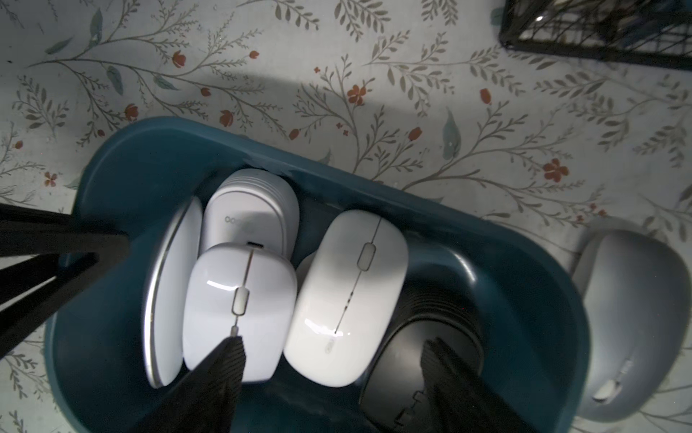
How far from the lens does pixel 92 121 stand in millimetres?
191

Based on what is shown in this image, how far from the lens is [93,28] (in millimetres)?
188

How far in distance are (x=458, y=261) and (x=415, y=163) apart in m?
0.068

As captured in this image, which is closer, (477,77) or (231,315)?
(231,315)

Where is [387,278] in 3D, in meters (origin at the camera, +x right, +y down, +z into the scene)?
(0.028, 0.034, 0.131)

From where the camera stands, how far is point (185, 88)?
0.598 feet

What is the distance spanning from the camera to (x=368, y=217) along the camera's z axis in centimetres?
14.0

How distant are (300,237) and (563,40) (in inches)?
8.16

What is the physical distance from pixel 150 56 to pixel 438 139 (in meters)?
0.221

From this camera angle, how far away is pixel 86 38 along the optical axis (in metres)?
0.189

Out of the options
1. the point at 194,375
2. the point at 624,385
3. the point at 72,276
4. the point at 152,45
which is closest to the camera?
the point at 194,375

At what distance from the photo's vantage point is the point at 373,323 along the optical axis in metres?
0.132

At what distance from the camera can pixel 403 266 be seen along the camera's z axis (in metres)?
0.133

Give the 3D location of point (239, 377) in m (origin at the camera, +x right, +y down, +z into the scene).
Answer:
(-0.037, 0.059, 0.092)

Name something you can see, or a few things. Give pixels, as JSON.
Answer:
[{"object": "grey mouse", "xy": [632, 318]}]

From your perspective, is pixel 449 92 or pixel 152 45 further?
pixel 152 45

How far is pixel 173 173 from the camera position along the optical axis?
15.3 centimetres

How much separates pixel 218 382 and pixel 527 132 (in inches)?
8.19
